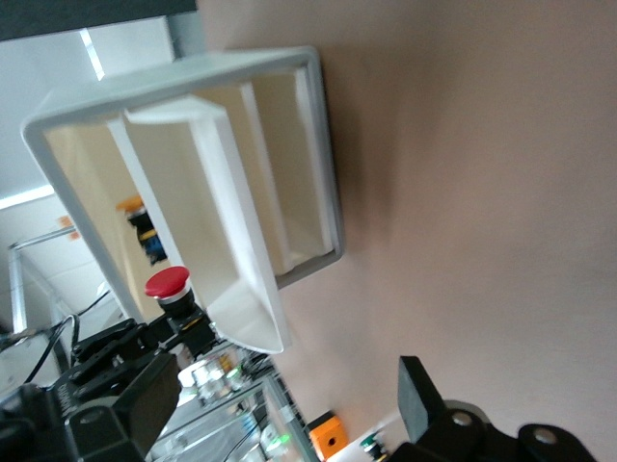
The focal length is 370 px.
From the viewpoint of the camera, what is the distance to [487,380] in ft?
1.205

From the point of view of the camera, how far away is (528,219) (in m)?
0.261

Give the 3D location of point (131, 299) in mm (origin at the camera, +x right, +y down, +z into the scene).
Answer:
(-201, 72, 415)

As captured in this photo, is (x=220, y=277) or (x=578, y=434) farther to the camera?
(x=220, y=277)

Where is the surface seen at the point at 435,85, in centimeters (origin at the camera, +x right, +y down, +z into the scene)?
(9.6, -11.7, 28.9)

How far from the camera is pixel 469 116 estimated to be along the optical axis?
0.272m

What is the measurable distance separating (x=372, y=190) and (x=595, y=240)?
22.8 cm

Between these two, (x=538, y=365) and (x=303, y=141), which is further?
(x=303, y=141)

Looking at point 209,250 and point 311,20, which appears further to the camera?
point 209,250

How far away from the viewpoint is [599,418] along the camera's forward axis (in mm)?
270

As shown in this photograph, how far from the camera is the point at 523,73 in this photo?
22.7 cm

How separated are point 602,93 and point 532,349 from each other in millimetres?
201

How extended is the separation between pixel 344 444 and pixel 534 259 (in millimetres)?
857

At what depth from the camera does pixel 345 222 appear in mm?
510

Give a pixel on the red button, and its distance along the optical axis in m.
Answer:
[167,283], 0.379 m

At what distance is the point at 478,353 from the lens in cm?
36.3

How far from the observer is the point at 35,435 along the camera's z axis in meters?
0.102

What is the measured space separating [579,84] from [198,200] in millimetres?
357
